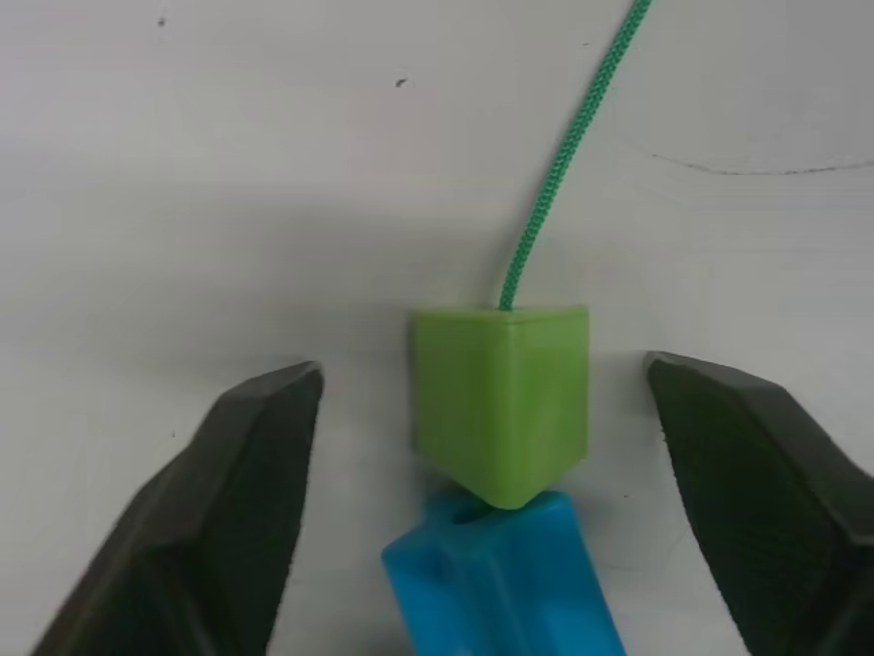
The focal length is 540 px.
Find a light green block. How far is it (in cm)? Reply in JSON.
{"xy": [504, 402], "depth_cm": 8.1}
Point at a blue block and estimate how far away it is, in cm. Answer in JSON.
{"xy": [505, 576], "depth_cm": 8.4}
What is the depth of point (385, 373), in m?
0.103
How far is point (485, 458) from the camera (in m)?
0.084
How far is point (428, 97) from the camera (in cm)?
9.5
